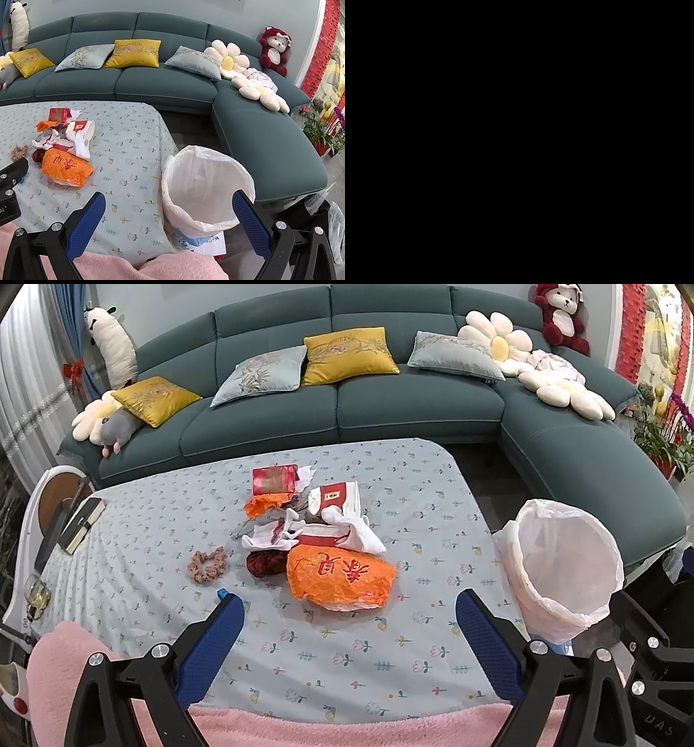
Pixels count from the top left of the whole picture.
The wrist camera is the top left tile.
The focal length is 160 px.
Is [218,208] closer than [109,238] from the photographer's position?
No

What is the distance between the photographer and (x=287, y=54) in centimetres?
129.6

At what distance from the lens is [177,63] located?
108.4cm

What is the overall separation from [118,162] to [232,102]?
0.807 metres

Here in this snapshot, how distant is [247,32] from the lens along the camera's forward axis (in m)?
1.395

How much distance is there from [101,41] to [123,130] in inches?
49.87

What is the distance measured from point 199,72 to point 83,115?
87.0 cm

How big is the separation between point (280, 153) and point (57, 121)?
3.168 feet

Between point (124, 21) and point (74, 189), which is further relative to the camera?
point (124, 21)

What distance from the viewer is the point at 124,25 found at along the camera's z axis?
1.188 metres

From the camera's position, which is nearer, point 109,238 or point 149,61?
point 109,238

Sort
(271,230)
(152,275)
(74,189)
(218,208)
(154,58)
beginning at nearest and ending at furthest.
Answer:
(271,230) → (152,275) → (74,189) → (218,208) → (154,58)

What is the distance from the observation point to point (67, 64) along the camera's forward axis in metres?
0.919

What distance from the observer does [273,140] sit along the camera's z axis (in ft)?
2.279

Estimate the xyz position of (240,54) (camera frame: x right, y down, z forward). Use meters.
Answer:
(0.712, -0.914, 1.374)

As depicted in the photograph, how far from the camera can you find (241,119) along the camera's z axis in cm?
79.3

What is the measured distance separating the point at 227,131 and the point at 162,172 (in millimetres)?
563

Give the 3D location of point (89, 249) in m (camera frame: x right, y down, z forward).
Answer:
(-0.168, 0.218, 0.225)

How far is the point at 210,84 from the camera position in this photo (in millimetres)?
1090

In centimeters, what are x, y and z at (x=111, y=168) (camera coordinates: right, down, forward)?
(-15.9, 7.5, 38.5)

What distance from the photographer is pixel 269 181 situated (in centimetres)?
54.3

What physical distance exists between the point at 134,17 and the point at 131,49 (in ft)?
1.682

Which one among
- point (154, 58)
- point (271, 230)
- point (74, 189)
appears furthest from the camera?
point (154, 58)
